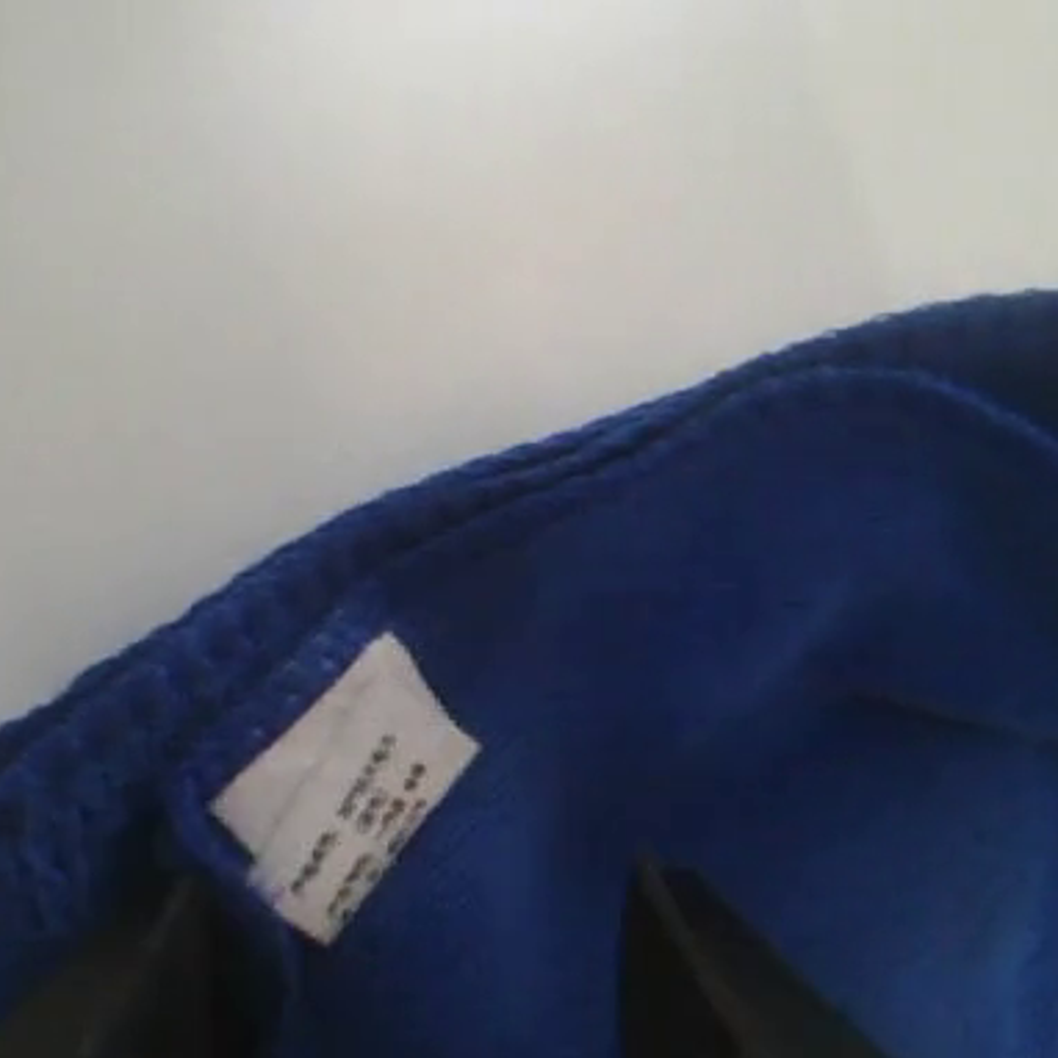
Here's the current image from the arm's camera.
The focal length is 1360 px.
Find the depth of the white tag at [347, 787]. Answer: That's 0.13 metres.
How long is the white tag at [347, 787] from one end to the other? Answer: I'd put the white tag at [347, 787] at 0.03 metres.
